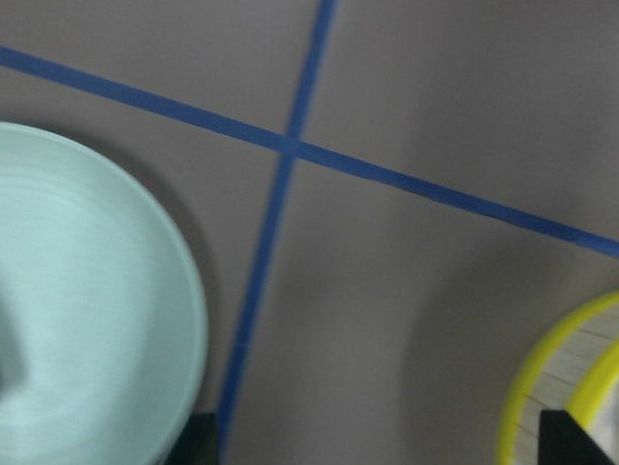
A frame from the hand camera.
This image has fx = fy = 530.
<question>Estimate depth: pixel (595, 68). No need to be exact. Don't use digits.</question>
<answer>three hundred thirty millimetres</answer>
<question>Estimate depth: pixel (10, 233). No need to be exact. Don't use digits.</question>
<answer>two hundred eighty-four millimetres</answer>
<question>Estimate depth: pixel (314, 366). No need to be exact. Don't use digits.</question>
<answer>three hundred ten millimetres</answer>
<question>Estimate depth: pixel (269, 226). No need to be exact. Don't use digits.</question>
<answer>three hundred five millimetres</answer>
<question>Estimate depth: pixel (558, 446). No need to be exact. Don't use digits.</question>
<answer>one hundred twenty-nine millimetres</answer>
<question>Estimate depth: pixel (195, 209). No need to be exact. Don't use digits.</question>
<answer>three hundred millimetres</answer>
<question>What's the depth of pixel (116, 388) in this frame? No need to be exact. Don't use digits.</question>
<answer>two hundred ninety-one millimetres</answer>
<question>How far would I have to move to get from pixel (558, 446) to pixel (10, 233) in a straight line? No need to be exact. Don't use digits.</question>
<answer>two hundred seventy-four millimetres</answer>
